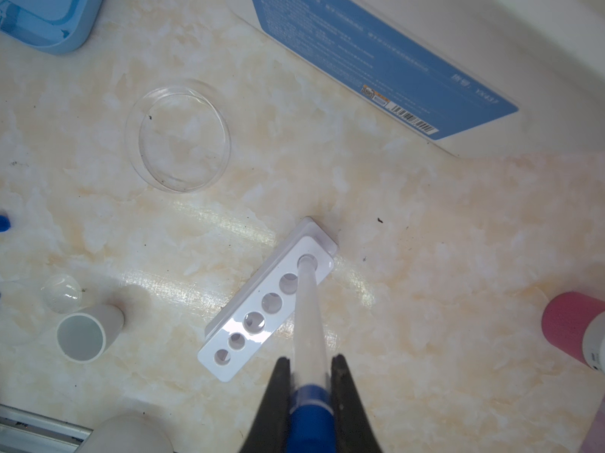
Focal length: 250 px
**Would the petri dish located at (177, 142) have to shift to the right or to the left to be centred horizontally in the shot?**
right

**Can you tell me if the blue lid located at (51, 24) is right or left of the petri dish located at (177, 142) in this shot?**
left

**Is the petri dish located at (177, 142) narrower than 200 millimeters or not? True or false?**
true

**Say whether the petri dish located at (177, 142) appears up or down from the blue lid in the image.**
down

